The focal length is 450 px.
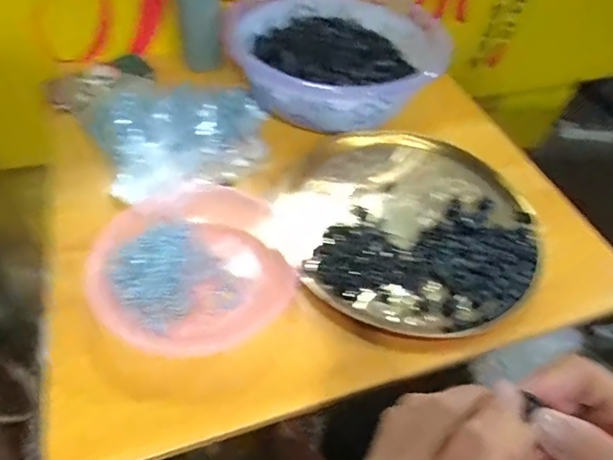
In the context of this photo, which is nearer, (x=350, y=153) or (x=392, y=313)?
(x=392, y=313)

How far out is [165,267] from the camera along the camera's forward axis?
0.444 metres

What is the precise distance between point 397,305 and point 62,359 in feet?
1.017

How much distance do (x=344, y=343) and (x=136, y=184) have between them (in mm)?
284

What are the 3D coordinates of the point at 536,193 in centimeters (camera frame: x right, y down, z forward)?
(29.6, -4.7, 57.7)

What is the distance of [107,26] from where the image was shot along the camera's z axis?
66.1 cm

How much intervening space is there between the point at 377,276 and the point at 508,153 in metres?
0.302

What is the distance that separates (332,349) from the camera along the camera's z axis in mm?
427

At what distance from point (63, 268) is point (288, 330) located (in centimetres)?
22.5

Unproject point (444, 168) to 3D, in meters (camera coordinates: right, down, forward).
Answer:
(0.177, -0.078, 0.571)

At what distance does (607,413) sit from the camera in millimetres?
231

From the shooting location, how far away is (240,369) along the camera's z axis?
1.367 ft

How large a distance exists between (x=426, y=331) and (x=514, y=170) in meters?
0.298

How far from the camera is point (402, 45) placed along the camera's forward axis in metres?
0.661

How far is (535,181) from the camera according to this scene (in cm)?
58.0

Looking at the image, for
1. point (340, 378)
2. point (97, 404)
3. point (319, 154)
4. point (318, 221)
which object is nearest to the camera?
point (97, 404)

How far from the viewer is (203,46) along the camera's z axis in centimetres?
66.2

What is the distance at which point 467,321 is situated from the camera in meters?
0.439

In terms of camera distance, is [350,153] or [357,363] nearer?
[357,363]

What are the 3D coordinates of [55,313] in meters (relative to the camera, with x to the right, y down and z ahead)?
(-0.230, 0.076, 0.411)

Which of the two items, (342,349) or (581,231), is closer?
(342,349)

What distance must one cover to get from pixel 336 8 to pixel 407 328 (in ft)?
1.735

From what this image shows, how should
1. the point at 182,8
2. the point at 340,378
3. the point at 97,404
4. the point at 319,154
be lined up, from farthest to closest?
the point at 182,8, the point at 319,154, the point at 340,378, the point at 97,404
